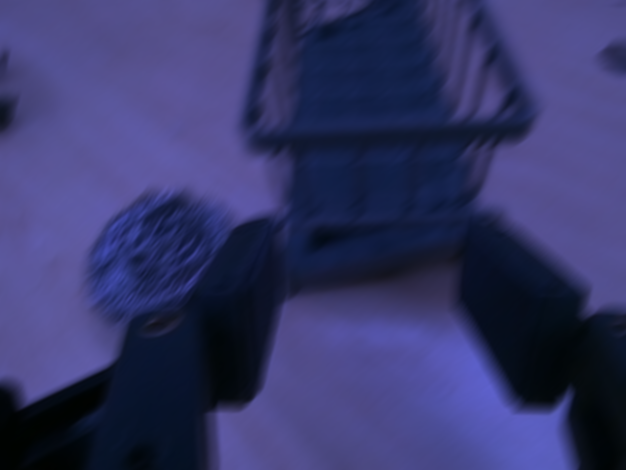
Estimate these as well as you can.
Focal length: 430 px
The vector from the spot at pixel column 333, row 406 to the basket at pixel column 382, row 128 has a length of 117 millimeters.
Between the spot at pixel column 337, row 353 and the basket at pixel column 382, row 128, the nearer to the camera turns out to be the basket at pixel column 382, row 128.
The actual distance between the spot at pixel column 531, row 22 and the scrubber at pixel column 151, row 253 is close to 353 millimeters.
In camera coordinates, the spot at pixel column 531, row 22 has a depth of 347 millimeters.
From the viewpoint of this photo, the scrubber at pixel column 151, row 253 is 187 millimeters away.
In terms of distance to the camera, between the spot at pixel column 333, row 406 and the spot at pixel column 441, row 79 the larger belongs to the spot at pixel column 441, row 79.
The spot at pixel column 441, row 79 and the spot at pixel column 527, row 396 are 208 millimeters apart.
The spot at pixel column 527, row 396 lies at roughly 76 millimeters from the camera.
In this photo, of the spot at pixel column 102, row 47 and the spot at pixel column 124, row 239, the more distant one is the spot at pixel column 102, row 47.
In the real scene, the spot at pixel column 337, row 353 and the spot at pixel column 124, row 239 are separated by 107 millimeters, point to point.
